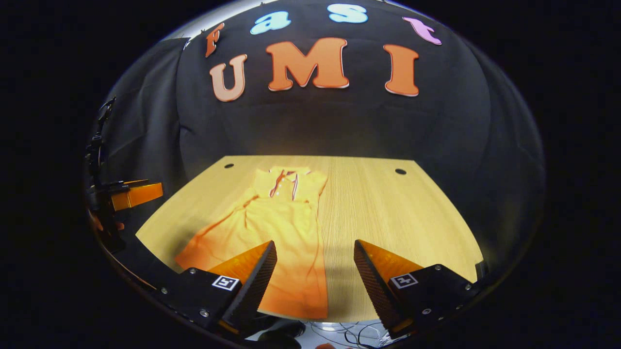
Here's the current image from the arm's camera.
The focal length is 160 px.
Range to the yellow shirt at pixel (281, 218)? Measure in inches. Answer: 14.4in
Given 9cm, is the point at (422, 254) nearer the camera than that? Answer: nope
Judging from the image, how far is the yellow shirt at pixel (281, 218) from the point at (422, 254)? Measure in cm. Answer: 34.7cm
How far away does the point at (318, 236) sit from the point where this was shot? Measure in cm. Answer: 31.7cm
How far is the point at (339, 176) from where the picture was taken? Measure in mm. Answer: 583mm
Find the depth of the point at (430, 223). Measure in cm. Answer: 30.9cm
